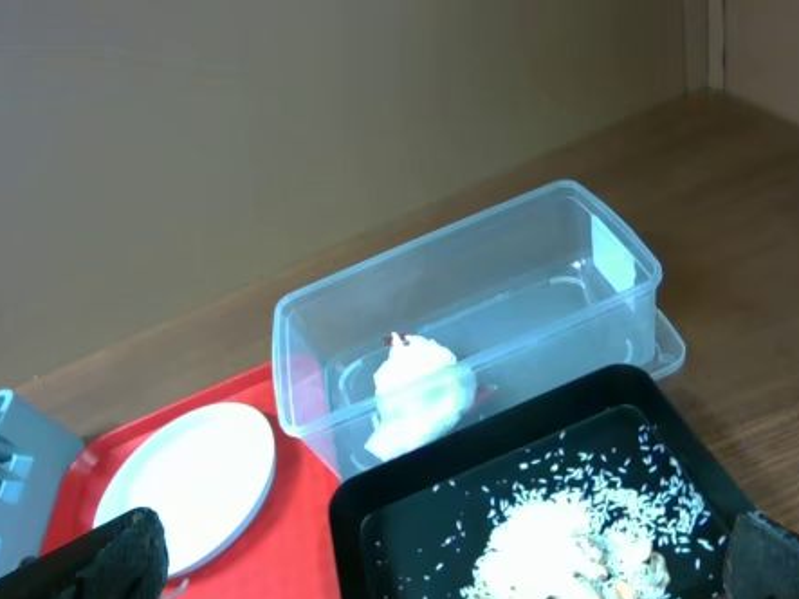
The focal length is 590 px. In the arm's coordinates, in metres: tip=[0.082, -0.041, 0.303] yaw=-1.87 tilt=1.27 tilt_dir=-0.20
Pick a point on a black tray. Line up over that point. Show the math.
Black tray: pixel (413, 524)
Spot straight below the gripper: below the image
Offset right in the image ≈ -0.122 m
Offset up in the image ≈ 0.184 m
Image right, in the arm's axes = (cos(yaw), sin(yaw)) = (cos(-1.87), sin(-1.87)) = (-0.295, -0.956)
Image up, in the arm's axes = (-sin(yaw), cos(yaw)) = (0.956, -0.295)
Move = offset right × image right + offset up × image up = -0.122 × (-0.295, -0.956) + 0.184 × (0.956, -0.295) = (0.212, 0.062) m
New position = tip + move = (0.082, -0.041) + (0.212, 0.062) = (0.294, 0.021) m
Length of the move = √(0.212² + 0.062²) = 0.221 m
Already lined up (within 0.02 m)? 0.221 ≥ 0.02, so no
